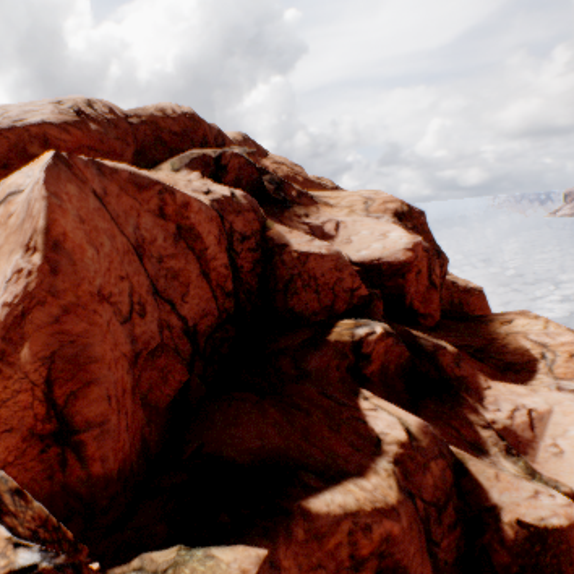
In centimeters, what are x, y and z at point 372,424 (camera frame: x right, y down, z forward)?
(315, 532, 2053)

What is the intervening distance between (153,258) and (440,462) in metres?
14.0

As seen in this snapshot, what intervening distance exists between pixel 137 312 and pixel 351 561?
1137 cm

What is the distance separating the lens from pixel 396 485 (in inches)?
701

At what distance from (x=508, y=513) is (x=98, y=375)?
619 inches

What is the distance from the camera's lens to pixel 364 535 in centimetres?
1470

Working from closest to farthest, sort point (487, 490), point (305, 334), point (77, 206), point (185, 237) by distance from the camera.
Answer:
point (77, 206) → point (487, 490) → point (185, 237) → point (305, 334)

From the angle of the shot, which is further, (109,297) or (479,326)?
(479,326)

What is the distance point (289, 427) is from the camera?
1930cm

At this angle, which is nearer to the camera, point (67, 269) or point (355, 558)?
point (355, 558)

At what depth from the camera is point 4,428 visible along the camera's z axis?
14.5 meters

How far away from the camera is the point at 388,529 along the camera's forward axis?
15.1 metres

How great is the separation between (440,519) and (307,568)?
315 inches

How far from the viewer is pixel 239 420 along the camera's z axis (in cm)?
1886

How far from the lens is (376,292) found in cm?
3124

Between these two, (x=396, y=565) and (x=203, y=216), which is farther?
(x=203, y=216)

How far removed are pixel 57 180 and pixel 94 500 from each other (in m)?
10.5

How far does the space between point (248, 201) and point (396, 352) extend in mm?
11520

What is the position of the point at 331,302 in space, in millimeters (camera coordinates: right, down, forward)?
(2172, 875, 28303)

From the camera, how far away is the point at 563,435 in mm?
25552

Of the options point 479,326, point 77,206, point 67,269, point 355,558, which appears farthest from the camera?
point 479,326

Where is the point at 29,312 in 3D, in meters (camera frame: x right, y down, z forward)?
(-7.75, 0.73, 14.57)

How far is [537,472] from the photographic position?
23.4m
